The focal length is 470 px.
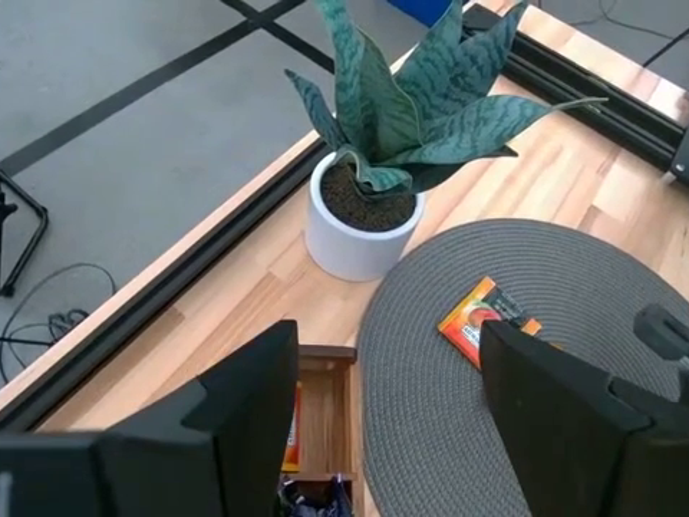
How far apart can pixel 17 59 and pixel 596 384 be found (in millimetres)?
2022

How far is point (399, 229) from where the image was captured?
1.215 ft

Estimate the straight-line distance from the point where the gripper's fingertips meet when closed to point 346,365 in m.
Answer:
0.235

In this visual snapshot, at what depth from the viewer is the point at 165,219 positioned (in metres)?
1.367

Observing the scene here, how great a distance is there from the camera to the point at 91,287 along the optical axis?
1230 millimetres

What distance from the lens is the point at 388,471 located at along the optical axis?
0.345 metres

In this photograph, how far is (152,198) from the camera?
1393 mm

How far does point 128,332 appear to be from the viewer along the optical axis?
35.2 cm

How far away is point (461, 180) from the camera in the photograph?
502 millimetres

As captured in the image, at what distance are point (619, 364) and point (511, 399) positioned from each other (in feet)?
1.317

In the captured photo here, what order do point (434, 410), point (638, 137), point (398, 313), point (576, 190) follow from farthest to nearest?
point (638, 137), point (576, 190), point (398, 313), point (434, 410)

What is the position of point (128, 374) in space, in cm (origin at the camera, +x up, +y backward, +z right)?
(-8.8, -35.3, -16.5)

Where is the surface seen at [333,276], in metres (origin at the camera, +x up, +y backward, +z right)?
(-0.016, -0.421, -0.010)

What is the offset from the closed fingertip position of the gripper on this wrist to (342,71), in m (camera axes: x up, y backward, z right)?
(0.137, -0.183, -0.013)

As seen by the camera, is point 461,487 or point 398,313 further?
point 398,313

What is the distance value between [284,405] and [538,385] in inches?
1.87

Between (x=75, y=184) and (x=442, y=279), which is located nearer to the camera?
(x=442, y=279)

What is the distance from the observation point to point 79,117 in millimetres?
1501

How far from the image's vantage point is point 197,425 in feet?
0.198

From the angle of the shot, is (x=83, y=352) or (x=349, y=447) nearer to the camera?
(x=349, y=447)

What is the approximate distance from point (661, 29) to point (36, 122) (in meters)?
2.838

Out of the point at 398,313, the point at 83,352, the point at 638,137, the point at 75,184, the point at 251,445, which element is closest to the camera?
the point at 251,445

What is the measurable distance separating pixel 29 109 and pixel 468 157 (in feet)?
5.488

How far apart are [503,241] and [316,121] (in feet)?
0.856

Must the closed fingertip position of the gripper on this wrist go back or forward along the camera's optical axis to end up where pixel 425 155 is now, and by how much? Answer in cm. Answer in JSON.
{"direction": "forward", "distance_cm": 18.0}

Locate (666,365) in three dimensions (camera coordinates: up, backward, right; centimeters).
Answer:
(-10.0, -42.4, 30.0)

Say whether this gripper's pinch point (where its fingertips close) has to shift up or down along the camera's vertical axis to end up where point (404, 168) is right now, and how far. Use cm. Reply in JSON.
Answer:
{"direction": "up", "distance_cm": 7.9}
